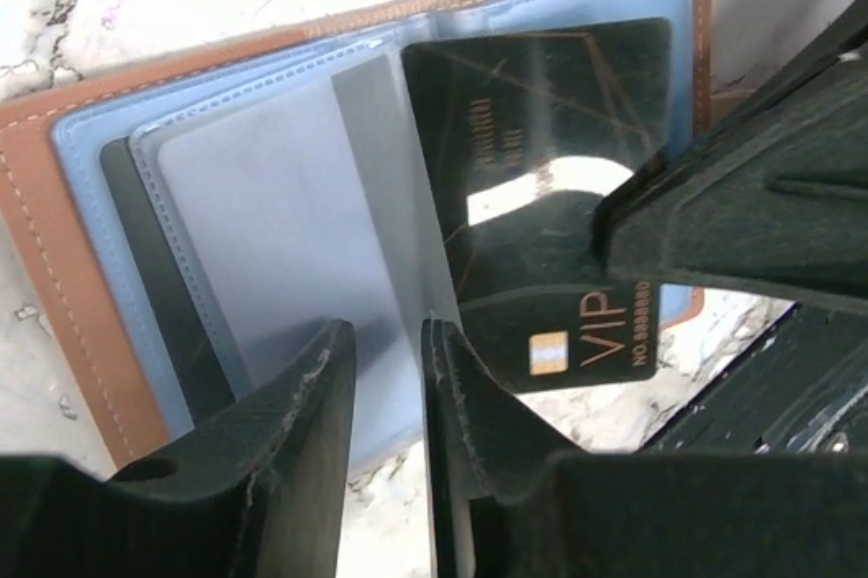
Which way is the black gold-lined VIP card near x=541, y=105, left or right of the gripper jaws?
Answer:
I'm going with right.
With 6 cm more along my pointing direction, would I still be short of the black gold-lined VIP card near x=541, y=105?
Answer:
no
